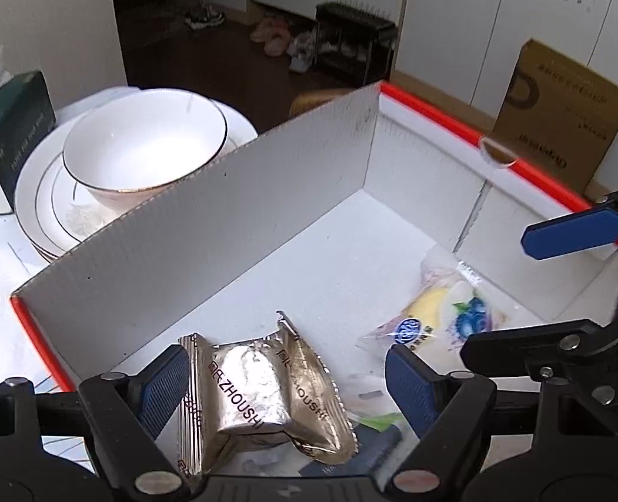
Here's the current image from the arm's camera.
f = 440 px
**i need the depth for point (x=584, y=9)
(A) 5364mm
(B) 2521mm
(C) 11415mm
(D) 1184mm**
D

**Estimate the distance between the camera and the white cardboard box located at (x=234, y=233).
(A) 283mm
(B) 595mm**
A

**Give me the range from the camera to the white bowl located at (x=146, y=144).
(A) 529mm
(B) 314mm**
B

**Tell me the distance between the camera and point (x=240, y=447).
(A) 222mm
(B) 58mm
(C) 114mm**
A

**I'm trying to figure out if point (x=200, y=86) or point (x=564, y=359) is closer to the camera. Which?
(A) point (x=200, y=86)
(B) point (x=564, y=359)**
B

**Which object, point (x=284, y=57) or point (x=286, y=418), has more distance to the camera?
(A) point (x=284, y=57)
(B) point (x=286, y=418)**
A

